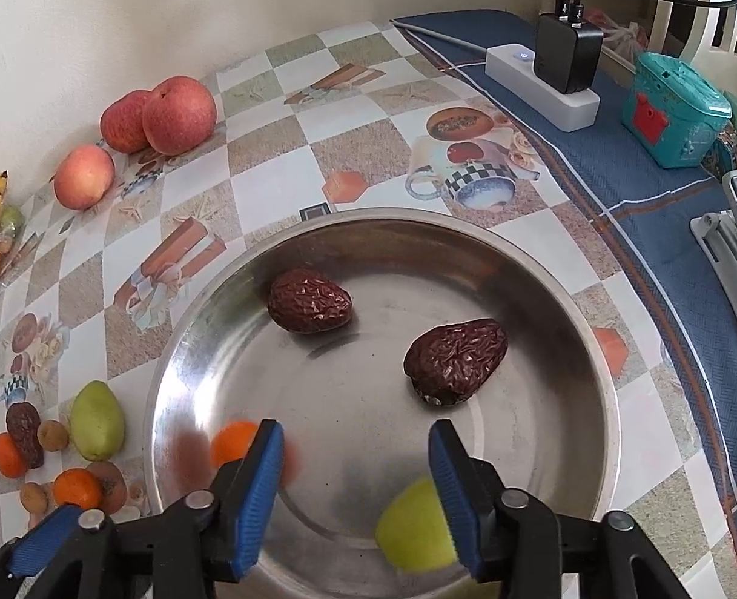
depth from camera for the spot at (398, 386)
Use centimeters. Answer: 19.1 centimeters
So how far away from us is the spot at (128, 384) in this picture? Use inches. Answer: 8.4 inches
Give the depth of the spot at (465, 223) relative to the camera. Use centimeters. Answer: 19.2 centimeters
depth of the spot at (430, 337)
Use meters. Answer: 0.170 meters
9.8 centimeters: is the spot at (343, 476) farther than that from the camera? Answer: yes
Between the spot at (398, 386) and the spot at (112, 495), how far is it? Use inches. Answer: 8.1 inches
